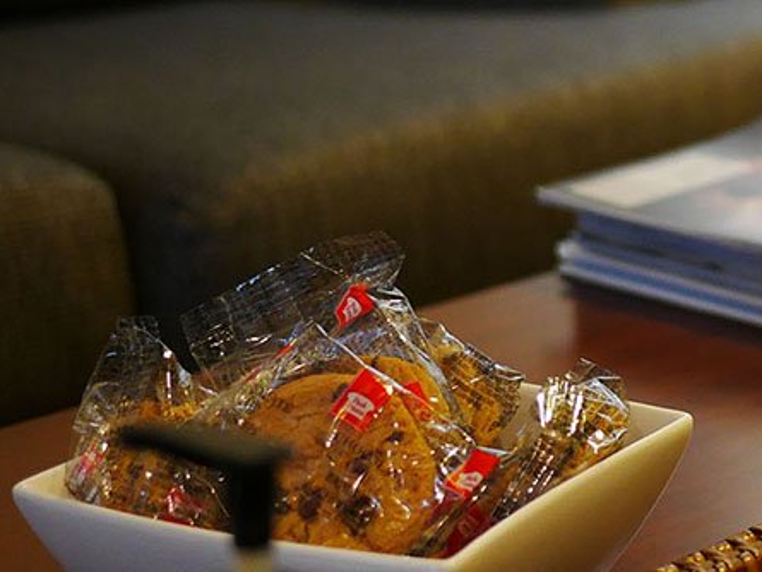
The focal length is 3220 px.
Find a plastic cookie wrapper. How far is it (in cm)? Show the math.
Location: (353, 447)
Edges: (247, 377), (454, 516)
Size in the image = sqrt((454 - 247)**2 + (516 - 377)**2) = 249 px
True size ~ 7.7 cm
Distance = focal length * true size / size in the image = 3220 * 7.7 / 249 = 99.6 cm
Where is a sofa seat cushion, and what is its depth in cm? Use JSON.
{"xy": [369, 115], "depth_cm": 159.5}
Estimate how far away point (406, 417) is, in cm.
100.9
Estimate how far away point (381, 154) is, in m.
1.57
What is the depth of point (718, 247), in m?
1.30
